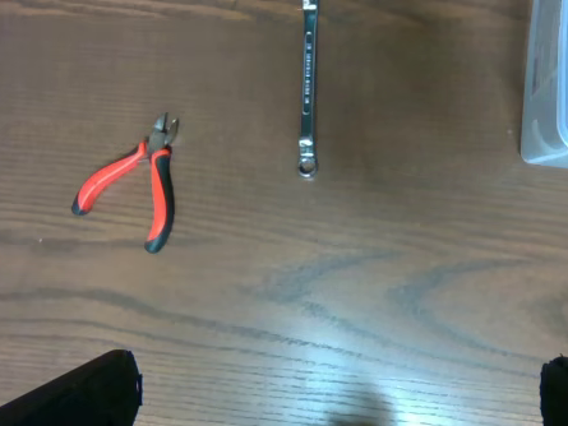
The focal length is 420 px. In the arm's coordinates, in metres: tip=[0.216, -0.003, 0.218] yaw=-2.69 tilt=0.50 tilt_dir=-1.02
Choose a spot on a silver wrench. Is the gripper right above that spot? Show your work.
Silver wrench: at (308, 160)
Going straight down, the gripper lands at: (355, 286)
Error right in the image ≈ -0.038 m
Error up in the image ≈ 0.098 m
Image right, in the arm's axes = (cos(yaw), sin(yaw)) = (cos(-2.69), sin(-2.69)) = (-0.900, -0.436)
Image up, in the arm's axes = (-sin(yaw), cos(yaw)) = (0.436, -0.900)
Move = error right × image right + error up × image up = -0.038 × (-0.900, -0.436) + 0.098 × (0.436, -0.900) = (0.077, -0.072) m
Target = tip + move = (0.216, -0.003) + (0.077, -0.072) = (0.293, -0.075) m
Distance to move = √(0.077² + (-0.072)²) = 0.105 m
Lined up (within 0.02 m)? 0.105 ≥ 0.02, so no
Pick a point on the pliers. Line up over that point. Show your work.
Pliers: at (152, 151)
Going straight down, the gripper lands at: (355, 286)
Error right in the image ≈ -0.164 m
Error up in the image ≈ 0.106 m
Image right, in the arm's axes = (cos(yaw), sin(yaw)) = (cos(-2.69), sin(-2.69)) = (-0.900, -0.436)
Image up, in the arm's axes = (-sin(yaw), cos(yaw)) = (0.436, -0.900)
Move = error right × image right + error up × image up = -0.164 × (-0.900, -0.436) + 0.106 × (0.436, -0.900) = (0.194, -0.024) m
Target = tip + move = (0.216, -0.003) + (0.194, -0.024) = (0.410, -0.027) m
Distance to move = √(0.194² + (-0.024)²) = 0.195 m
Lined up before moving (within 0.02 m)? 0.195 ≥ 0.02, so no
